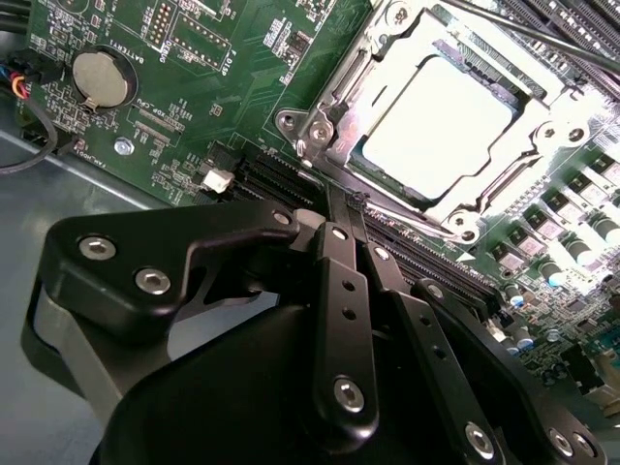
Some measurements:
Operator: Tell me how wide the round coin battery is. Reply in plain English.
Robot: The real width of the round coin battery is roughly 2.3 centimeters.
Operator: What is the direct line distance between the round coin battery at column 100, row 79 and the cpu cover at column 360, row 92? Reply in plain English.
Robot: The cpu cover lies at a distance from the round coin battery of about 9.5 centimeters.
Operator: Please tell me the depth of the round coin battery as seen from the camera. Reply in plain English.
Robot: The z-distance from the camera to the round coin battery is 13.9 centimeters.
Operator: From where this photo was taken, how far away is the cpu cover? Reply in plain English.
Robot: The depth at the cpu cover is 13.4 centimeters.
